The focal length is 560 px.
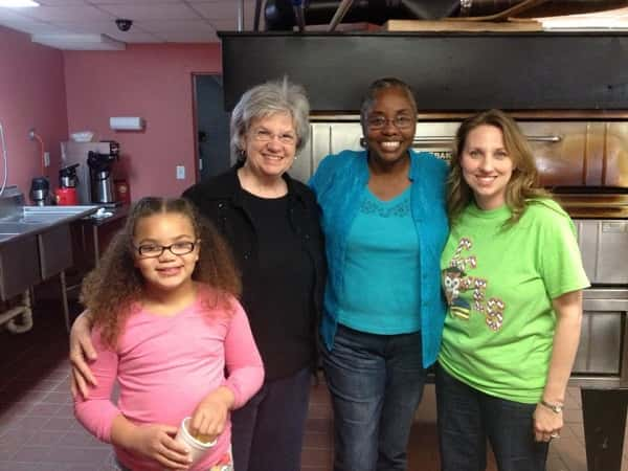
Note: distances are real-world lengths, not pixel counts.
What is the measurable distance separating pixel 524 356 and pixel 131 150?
464 centimetres

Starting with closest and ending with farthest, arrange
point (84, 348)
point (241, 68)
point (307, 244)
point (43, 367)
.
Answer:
point (84, 348) → point (307, 244) → point (241, 68) → point (43, 367)

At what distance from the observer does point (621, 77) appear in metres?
1.84

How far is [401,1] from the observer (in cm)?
197

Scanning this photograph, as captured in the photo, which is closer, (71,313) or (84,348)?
(84,348)

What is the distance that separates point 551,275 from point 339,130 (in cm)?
90

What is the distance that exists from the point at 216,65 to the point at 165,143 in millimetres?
862

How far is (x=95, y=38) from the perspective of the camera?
4.68m

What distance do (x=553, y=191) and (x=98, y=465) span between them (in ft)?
6.78

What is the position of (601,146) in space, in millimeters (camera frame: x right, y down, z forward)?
(961, -299, 1885)

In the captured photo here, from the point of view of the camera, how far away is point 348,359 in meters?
1.49

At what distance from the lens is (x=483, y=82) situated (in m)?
1.87

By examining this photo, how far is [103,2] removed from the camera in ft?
11.8

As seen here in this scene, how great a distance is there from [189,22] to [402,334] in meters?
3.53

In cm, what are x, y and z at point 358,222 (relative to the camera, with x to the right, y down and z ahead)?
(11, -3, 142)

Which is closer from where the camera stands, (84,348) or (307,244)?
(84,348)

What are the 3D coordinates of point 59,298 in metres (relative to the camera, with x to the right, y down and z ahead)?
(-2.11, 0.52, 4.66)

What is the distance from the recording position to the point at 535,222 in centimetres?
128

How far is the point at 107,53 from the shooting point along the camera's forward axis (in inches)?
202

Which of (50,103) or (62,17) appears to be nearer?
(62,17)

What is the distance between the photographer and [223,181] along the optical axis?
1.36 metres

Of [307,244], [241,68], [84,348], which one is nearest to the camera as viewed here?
[84,348]

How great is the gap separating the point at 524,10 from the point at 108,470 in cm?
235
